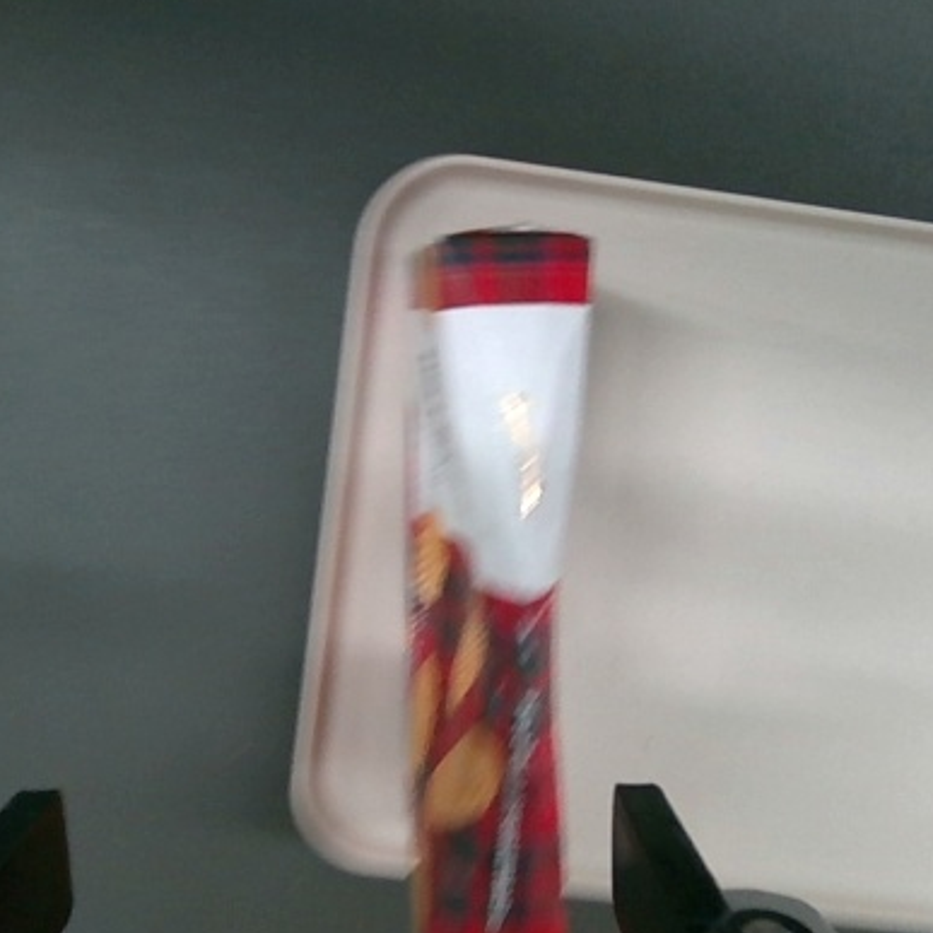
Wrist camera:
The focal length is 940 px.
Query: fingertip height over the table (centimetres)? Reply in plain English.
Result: The tips are 18.5 centimeters up.
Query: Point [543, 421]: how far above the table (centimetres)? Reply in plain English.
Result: It's 9.6 centimeters up.
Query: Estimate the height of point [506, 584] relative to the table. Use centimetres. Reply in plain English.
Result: Its height is 9.5 centimeters.
